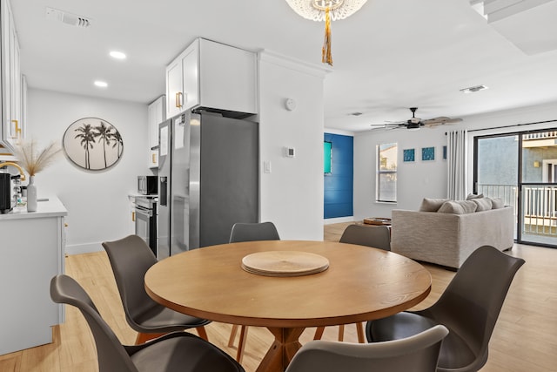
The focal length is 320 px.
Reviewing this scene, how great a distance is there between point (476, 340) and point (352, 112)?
5604 millimetres

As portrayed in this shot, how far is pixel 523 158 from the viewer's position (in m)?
6.03

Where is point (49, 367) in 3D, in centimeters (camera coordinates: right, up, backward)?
(-139, -110, -193)

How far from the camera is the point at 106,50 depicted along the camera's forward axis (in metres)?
3.29

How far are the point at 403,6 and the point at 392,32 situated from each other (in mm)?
448

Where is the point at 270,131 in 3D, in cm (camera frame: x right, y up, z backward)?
(-9, 58, -343)

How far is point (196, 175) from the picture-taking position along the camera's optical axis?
2.97 metres

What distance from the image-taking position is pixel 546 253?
204 inches

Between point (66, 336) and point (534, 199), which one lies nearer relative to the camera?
point (66, 336)

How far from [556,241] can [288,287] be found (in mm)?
6792

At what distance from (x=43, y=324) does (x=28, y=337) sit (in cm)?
11

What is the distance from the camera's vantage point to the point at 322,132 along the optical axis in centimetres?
393

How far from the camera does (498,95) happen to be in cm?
501

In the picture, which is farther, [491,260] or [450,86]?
[450,86]

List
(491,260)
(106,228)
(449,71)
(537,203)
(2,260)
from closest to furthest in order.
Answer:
(491,260), (2,260), (449,71), (106,228), (537,203)

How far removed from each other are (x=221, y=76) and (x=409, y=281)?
8.77 ft

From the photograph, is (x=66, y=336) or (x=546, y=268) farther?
(x=546, y=268)

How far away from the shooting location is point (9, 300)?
211cm

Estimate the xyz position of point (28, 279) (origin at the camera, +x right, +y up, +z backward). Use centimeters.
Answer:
(-171, -64, -217)

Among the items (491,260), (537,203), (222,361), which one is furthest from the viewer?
(537,203)

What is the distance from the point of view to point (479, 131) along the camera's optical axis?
21.6 ft

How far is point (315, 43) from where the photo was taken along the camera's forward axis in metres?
3.15

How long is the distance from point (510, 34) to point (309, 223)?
2.55m
